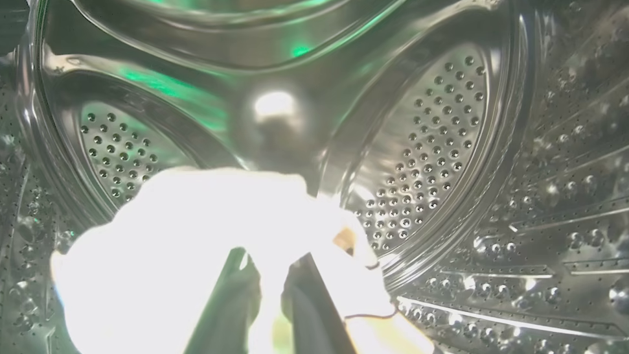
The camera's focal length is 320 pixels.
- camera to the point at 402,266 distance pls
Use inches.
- 14.8 inches
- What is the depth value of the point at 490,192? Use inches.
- 13.0 inches
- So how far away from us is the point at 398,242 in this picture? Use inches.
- 14.8 inches
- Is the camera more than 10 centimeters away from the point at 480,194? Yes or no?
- Yes
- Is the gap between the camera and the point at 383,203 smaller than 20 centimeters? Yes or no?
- No
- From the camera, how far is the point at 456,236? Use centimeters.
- 34.9 centimeters
